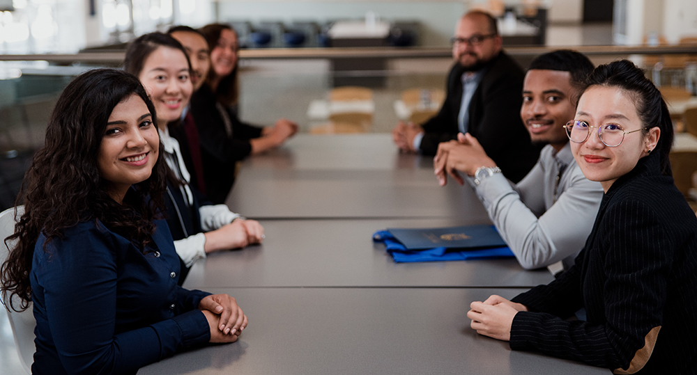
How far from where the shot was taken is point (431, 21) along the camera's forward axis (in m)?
11.9

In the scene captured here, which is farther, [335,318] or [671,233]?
[335,318]

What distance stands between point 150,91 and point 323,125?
276 cm

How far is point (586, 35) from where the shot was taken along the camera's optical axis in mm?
14633

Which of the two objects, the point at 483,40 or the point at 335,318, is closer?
the point at 335,318

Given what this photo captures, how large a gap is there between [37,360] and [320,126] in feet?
11.8

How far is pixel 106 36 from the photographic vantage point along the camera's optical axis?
8.73 meters

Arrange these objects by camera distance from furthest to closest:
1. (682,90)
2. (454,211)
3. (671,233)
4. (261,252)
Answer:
(682,90) → (454,211) → (261,252) → (671,233)

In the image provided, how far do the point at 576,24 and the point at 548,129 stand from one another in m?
17.1

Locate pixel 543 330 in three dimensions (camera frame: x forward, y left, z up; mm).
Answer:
(1140, -369, -271)

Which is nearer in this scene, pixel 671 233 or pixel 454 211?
pixel 671 233

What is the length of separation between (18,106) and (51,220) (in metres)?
3.40

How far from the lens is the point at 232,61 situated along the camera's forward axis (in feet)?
10.9

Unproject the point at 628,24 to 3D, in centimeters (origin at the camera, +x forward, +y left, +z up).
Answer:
(1222, -569, 332)

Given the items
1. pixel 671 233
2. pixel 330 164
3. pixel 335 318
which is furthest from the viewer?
pixel 330 164

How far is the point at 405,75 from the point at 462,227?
9.17 feet

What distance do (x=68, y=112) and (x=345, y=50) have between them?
2.54 metres

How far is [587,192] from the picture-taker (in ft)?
5.06

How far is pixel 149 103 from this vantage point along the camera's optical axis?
4.13 feet

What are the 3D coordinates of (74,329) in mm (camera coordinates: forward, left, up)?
(1029, 470, -244)

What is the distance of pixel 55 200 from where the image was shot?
3.47 ft

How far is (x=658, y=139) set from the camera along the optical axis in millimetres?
1154

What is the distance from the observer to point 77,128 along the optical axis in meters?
1.08
